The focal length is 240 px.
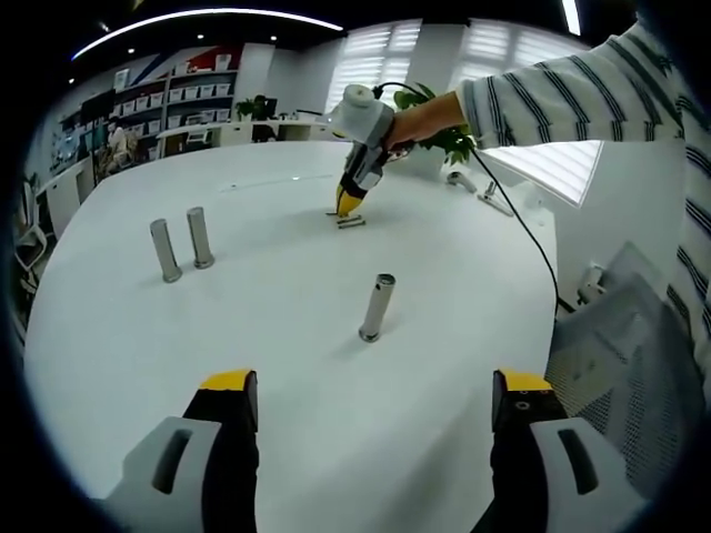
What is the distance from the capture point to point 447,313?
0.795 ft

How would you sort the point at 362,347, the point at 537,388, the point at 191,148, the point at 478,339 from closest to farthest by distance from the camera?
the point at 537,388, the point at 362,347, the point at 478,339, the point at 191,148

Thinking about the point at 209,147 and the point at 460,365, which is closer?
the point at 460,365

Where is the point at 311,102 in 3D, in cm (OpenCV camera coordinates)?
(-112.4, -320.6, 353.1)

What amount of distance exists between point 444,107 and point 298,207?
0.908 ft

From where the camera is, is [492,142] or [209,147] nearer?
[492,142]

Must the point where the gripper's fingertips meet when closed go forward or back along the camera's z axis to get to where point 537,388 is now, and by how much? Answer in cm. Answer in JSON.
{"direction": "back", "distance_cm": 3.7}

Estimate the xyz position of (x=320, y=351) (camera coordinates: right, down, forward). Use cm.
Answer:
(-4.0, 6.3, 17.5)

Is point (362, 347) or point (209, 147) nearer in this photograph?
point (362, 347)

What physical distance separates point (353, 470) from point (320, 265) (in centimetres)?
20.7

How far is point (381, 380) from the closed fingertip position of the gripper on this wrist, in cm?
5.6

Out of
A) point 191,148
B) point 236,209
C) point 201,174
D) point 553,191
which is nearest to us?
point 236,209

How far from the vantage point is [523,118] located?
0.634ft

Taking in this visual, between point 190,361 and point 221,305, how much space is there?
0.208ft

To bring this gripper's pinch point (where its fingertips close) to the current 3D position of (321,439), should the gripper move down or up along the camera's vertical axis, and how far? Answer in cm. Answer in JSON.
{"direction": "down", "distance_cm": 4.8}

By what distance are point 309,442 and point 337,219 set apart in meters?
0.31

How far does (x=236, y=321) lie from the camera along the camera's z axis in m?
0.17

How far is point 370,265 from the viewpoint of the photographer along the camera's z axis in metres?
0.28

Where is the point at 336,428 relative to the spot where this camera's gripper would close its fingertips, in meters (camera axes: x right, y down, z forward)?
(-0.026, 0.044, 0.013)

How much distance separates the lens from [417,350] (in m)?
0.20

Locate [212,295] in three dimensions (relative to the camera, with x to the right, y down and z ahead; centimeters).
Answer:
(-15.1, 2.3, 18.7)

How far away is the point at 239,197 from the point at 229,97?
4880 millimetres

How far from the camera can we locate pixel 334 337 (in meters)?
0.19

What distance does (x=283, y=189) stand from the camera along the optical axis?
430 millimetres

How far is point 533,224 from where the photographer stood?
747mm

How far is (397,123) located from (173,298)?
0.34 metres

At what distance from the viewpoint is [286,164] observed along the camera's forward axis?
587 millimetres
